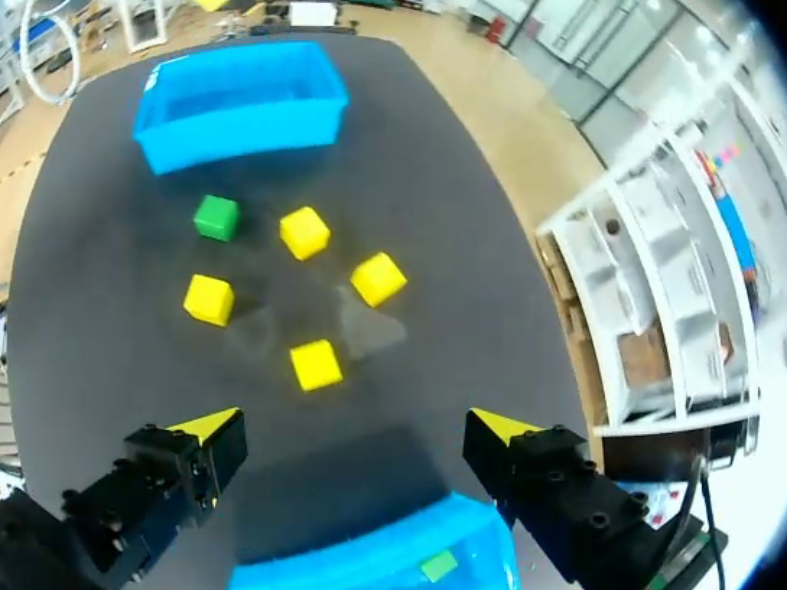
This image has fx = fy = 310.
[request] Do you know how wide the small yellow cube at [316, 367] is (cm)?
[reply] 3.1 cm.
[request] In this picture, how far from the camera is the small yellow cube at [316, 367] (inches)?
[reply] 8.7 in.
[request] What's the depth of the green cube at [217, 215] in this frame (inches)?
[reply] 9.5 in.
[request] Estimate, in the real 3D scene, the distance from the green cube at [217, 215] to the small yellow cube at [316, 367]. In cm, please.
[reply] 16.0 cm.
